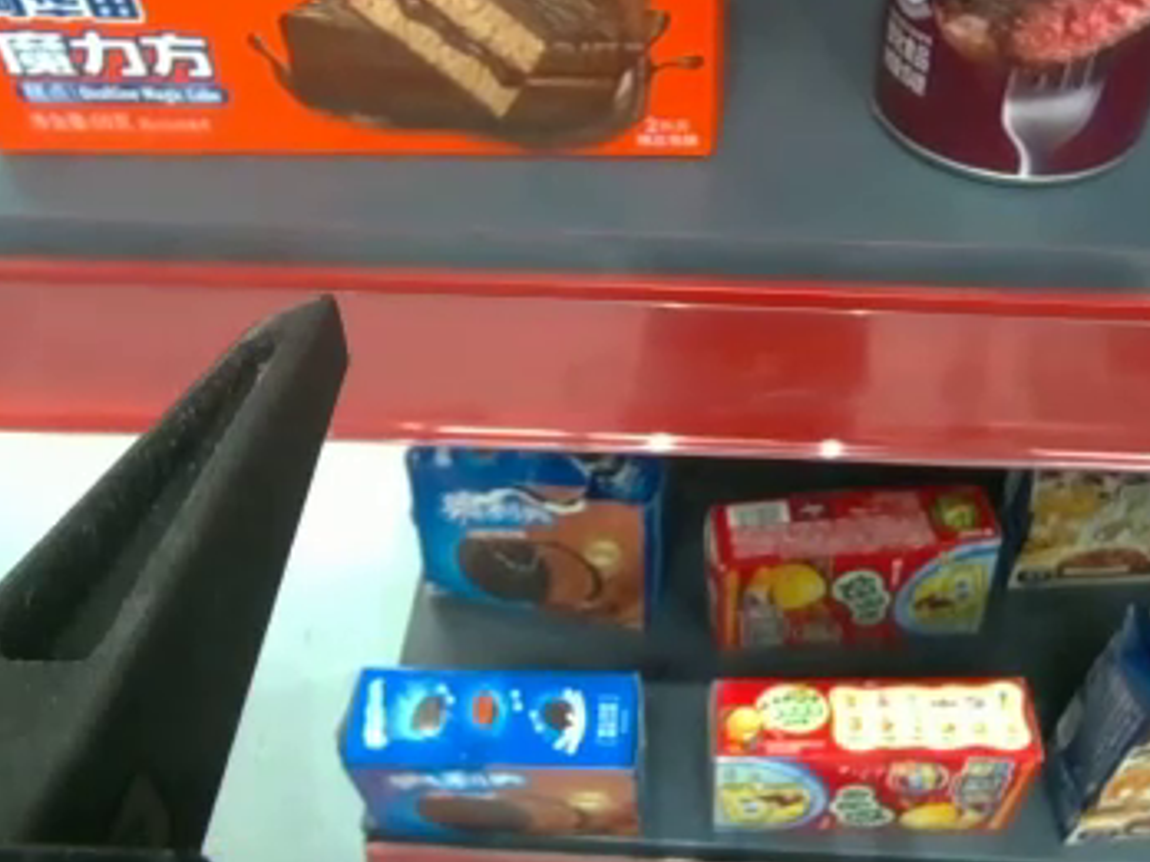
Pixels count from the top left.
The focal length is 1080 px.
Give me a length estimate for the dark blue cracker box at x=484, y=754.
[a] 13.2 cm [b] 24.8 cm
=> [a] 13.2 cm
Give the depth of the dark blue cracker box at x=484, y=754 relative to the camera.
[a] 93.7 cm [b] 47.3 cm
=> [b] 47.3 cm
